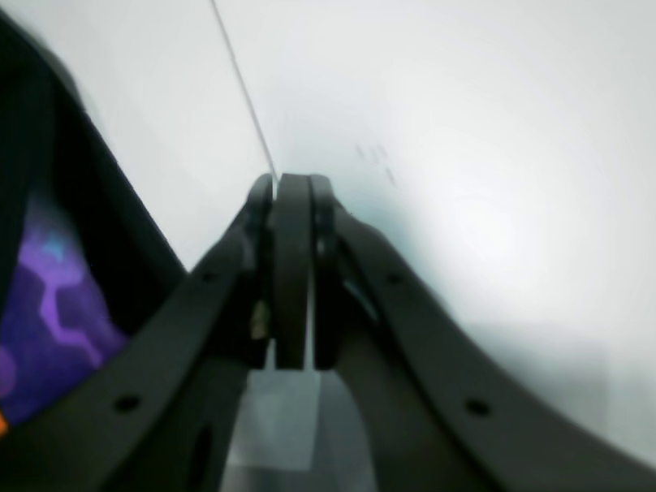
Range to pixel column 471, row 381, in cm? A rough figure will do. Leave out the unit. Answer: 6
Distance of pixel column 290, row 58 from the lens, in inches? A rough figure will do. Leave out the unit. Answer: 6
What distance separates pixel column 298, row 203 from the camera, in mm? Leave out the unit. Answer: 101
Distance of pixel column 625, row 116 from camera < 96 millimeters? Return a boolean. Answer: false
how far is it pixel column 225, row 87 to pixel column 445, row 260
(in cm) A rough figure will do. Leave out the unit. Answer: 10
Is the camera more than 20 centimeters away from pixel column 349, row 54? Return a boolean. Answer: false
